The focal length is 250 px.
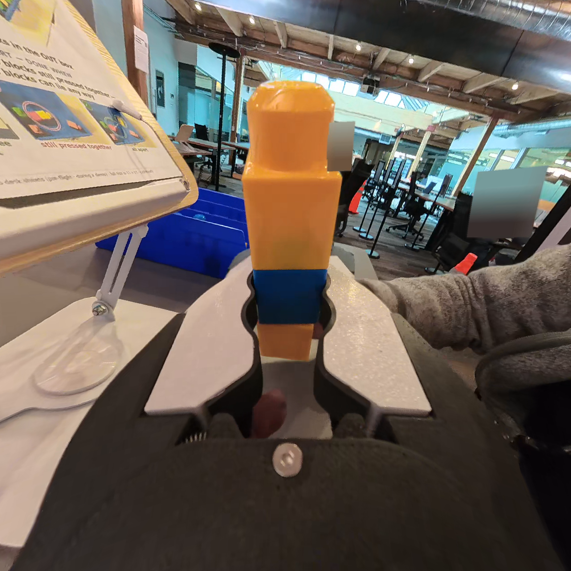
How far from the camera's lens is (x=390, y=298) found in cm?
35.1

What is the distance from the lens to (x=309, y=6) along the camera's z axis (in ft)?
10.269

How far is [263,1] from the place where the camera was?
3181mm

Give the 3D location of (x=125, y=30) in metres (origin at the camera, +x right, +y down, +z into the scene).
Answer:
(-2.029, -3.252, 3.229)

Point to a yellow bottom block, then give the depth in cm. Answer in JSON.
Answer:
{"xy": [285, 340], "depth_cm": 13.6}

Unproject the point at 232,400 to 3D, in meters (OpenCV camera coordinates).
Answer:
(-0.014, 0.031, 0.068)

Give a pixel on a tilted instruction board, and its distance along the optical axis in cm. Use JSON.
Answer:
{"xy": [74, 135], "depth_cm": 18.0}

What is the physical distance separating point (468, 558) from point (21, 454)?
271mm

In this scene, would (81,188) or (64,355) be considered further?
(64,355)

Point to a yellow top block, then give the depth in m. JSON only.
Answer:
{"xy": [290, 209], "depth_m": 0.084}

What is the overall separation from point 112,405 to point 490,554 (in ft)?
0.262

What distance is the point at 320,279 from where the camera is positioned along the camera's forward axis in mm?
105

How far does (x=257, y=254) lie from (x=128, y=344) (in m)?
0.257

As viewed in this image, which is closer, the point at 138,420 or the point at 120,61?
the point at 138,420

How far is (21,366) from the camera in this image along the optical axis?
0.232 meters

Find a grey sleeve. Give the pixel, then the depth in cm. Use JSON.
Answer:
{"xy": [458, 298], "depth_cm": 36.6}

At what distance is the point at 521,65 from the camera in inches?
123.47

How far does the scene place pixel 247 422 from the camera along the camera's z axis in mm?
216

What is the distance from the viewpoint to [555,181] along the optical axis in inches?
114.90

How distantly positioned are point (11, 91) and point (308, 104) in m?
0.206
